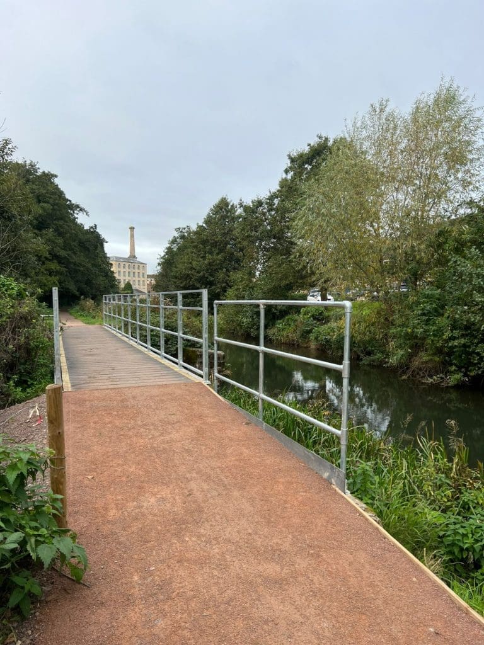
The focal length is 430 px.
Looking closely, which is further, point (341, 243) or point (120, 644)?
point (341, 243)

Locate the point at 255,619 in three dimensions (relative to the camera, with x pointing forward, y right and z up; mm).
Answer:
(1754, 56, -1226)

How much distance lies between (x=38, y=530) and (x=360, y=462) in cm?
280

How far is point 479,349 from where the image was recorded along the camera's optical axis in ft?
31.6

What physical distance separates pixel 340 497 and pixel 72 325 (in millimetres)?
17855

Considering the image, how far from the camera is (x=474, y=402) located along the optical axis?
9.64 metres

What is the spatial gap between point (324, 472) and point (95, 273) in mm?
43082

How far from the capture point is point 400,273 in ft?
42.9

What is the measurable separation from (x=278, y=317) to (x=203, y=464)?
19.9 m

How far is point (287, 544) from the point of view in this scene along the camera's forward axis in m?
2.29

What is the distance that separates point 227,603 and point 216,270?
35469 millimetres

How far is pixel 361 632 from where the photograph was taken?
1.71 metres

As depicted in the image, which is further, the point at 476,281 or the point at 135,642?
the point at 476,281

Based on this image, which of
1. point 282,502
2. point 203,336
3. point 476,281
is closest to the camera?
point 282,502

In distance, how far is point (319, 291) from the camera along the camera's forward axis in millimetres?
22078

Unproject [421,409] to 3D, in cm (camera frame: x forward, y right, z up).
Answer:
(920, 389, -188)

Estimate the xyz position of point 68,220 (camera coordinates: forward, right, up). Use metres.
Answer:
(36.78, -15.02, 8.80)

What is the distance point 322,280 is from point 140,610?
14.1 meters

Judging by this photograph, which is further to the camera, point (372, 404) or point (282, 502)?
point (372, 404)

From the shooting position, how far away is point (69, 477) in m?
3.02

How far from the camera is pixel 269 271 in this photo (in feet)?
77.3

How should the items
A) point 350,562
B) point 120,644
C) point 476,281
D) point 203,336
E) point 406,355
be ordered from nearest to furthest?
1. point 120,644
2. point 350,562
3. point 203,336
4. point 476,281
5. point 406,355

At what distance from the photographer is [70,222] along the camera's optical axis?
37.5 m
